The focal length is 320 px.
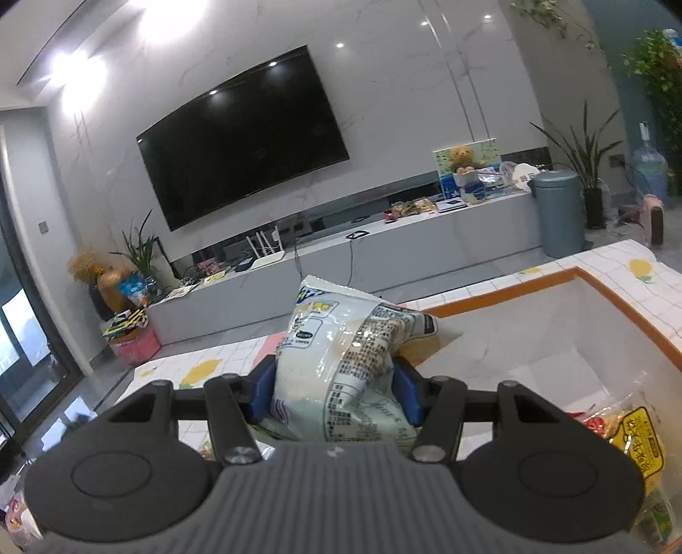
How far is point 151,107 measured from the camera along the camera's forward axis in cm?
155.2

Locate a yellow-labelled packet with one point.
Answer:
(640,443)

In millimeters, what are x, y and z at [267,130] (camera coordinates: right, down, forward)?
(-352, -811, 1501)

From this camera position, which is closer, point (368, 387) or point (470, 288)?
point (368, 387)

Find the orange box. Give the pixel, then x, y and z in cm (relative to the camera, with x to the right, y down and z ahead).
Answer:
(532, 341), at (22.0, 6.0, 30.6)

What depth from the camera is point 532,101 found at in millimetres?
1318

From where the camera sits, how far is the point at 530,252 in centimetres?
140.1

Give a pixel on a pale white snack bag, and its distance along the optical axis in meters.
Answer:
(341,366), 0.107 meters

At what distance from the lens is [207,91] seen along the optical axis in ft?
4.692

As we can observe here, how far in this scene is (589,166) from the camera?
1237mm

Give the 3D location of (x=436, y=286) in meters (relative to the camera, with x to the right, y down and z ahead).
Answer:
(0.475, -0.004, 1.472)

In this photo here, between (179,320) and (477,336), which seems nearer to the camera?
(477,336)

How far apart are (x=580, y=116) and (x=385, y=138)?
48.83 inches

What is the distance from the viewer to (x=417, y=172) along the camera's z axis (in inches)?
62.78

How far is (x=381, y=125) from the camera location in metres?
1.505

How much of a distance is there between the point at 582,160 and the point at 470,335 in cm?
170.7

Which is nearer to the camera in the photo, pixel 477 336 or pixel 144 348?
pixel 477 336

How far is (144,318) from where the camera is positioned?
184.8cm

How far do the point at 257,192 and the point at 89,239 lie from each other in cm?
155.8

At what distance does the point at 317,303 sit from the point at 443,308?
205mm
